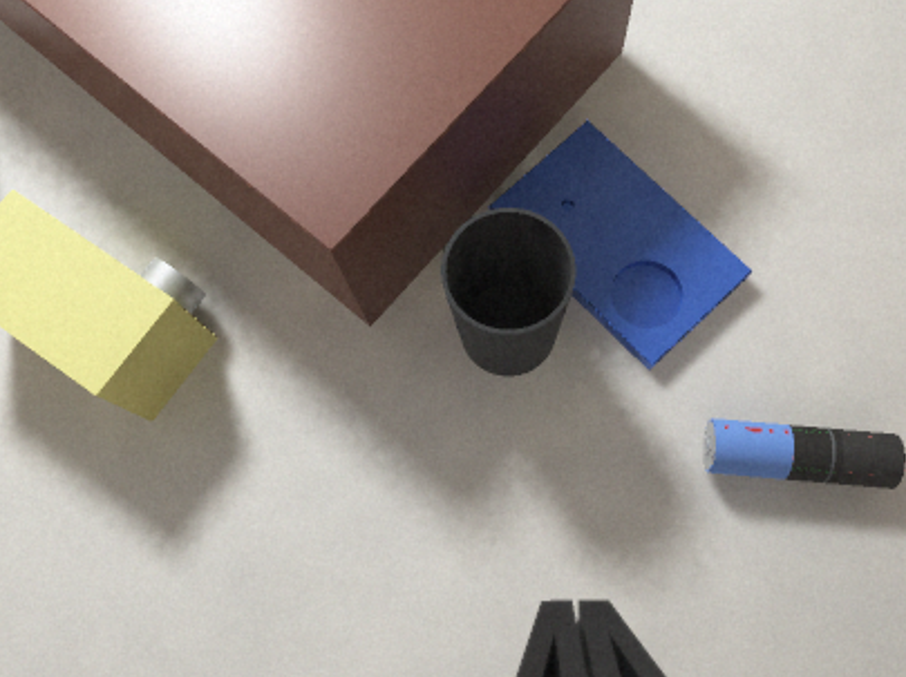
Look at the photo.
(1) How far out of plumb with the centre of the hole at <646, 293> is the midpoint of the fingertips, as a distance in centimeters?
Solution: ~13.1 cm
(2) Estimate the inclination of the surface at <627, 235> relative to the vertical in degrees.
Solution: ~90 degrees
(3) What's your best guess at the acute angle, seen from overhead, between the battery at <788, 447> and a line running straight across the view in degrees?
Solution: ~6 degrees
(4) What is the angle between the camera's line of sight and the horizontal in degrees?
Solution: ~73 degrees
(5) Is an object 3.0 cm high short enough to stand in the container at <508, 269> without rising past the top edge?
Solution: yes
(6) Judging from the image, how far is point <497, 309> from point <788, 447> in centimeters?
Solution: ~12.5 cm
